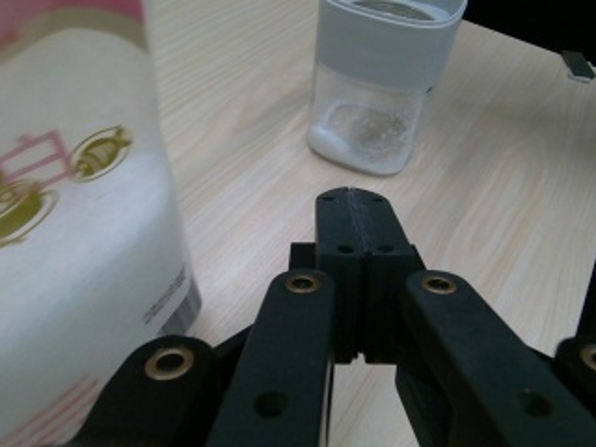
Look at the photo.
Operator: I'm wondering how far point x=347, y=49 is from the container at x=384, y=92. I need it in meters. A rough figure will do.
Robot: 0.03
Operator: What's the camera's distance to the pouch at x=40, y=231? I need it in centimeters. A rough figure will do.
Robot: 9
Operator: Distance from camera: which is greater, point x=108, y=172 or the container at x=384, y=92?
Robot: container at x=384, y=92
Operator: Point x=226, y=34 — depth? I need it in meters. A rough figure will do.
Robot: 0.38
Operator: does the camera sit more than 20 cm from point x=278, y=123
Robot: yes
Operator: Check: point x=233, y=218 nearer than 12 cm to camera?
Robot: no
